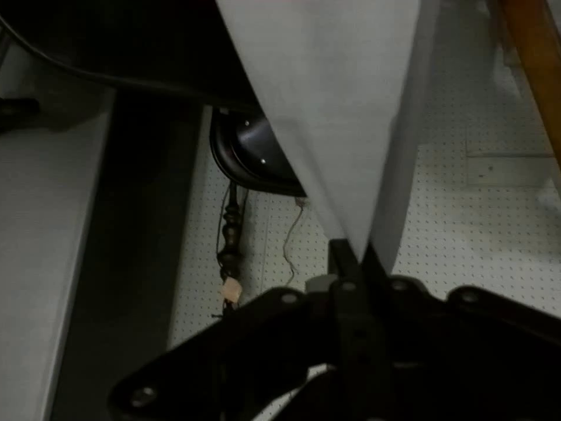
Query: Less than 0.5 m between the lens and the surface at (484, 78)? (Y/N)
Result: N
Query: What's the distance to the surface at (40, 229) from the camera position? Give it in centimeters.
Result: approx. 92.0 cm
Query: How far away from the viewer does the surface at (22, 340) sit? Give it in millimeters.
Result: approx. 852 mm
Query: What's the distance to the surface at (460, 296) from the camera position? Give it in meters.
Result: approx. 0.121 m
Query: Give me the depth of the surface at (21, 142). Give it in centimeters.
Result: approx. 99.0 cm
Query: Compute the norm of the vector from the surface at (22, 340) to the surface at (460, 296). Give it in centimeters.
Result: approx. 95.5 cm
